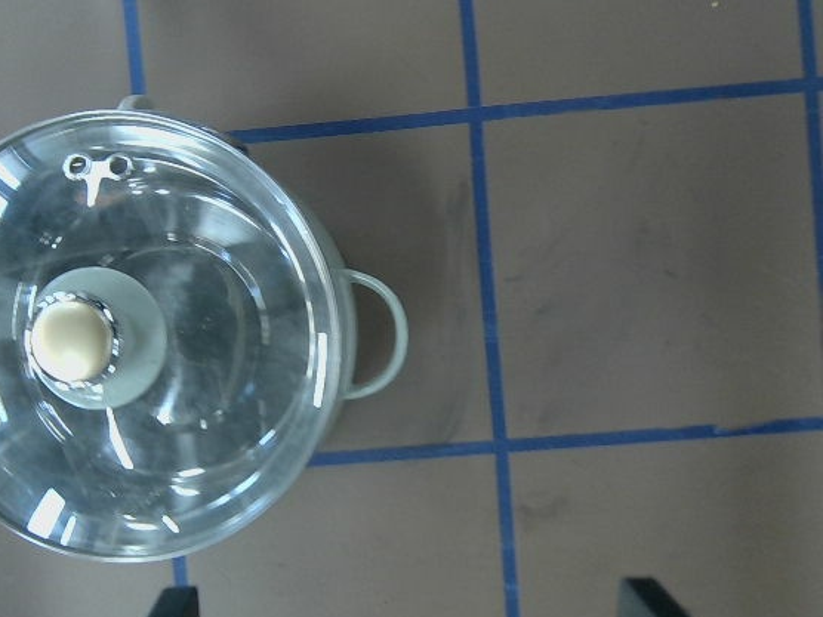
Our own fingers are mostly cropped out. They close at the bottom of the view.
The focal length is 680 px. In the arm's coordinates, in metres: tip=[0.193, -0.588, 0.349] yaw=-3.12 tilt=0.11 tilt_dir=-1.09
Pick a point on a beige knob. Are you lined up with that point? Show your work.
Beige knob: pixel (71, 336)
Spot straight below the gripper: (394, 425)
Error right in the image ≈ -0.154 m
Error up in the image ≈ 0.065 m
Image right, in the arm's axes = (cos(yaw), sin(yaw)) = (cos(-3.12), sin(-3.12)) = (-1.000, -0.022)
Image up, in the arm's axes = (-sin(yaw), cos(yaw)) = (0.022, -1.000)
Move = error right × image right + error up × image up = -0.154 × (-1.000, -0.022) + 0.065 × (0.022, -1.000) = (0.155, -0.062) m
Goal = tip + move = (0.193, -0.588) + (0.155, -0.062) = (0.348, -0.650) m
Length of the move = √(0.155² + (-0.062)²) = 0.167 m
Lined up (within 0.02 m)? 0.167 ≥ 0.02, so no
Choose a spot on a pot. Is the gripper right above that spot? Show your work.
Pot: pixel (128, 312)
Spot straight below the gripper: (394, 425)
Error right in the image ≈ -0.136 m
Error up in the image ≈ 0.077 m
Image right, in the arm's axes = (cos(yaw), sin(yaw)) = (cos(-3.12), sin(-3.12)) = (-1.000, -0.022)
Image up, in the arm's axes = (-sin(yaw), cos(yaw)) = (0.022, -1.000)
Move = error right × image right + error up × image up = -0.136 × (-1.000, -0.022) + 0.077 × (0.022, -1.000) = (0.138, -0.074) m
Goal = tip + move = (0.193, -0.588) + (0.138, -0.074) = (0.331, -0.662) m
Length of the move = √(0.138² + (-0.074)²) = 0.157 m
Lined up (within 0.02 m)? 0.157 ≥ 0.02, so no
